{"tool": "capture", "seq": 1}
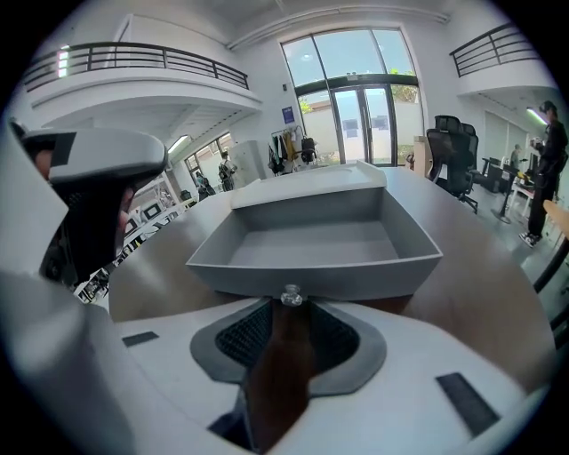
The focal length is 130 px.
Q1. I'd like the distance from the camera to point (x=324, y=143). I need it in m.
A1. about 3.62 m

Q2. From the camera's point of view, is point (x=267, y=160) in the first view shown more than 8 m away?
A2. no

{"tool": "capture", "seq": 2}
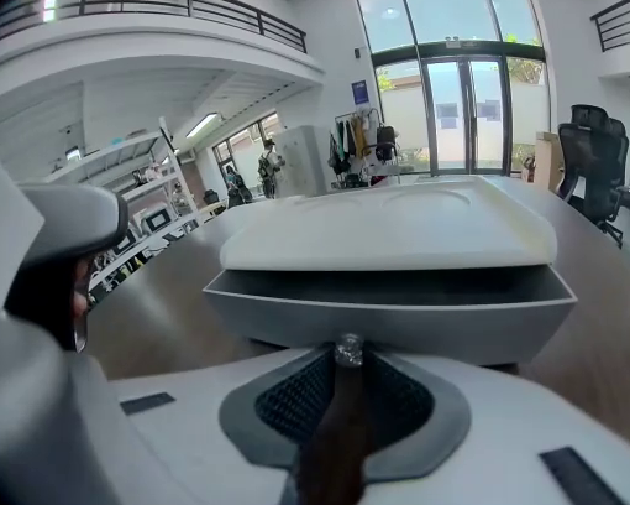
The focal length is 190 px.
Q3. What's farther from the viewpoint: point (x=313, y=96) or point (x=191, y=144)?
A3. point (x=191, y=144)

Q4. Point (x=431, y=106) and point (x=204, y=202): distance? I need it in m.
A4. about 7.17 m

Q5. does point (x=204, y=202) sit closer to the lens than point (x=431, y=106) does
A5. no

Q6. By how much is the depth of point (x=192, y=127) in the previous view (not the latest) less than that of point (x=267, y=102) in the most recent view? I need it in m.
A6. 0.94 m

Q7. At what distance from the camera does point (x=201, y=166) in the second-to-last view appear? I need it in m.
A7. about 5.13 m

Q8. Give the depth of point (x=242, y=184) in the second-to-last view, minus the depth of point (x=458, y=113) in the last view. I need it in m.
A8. 1.92 m

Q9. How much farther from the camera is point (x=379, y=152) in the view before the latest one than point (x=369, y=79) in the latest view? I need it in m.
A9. 0.50 m

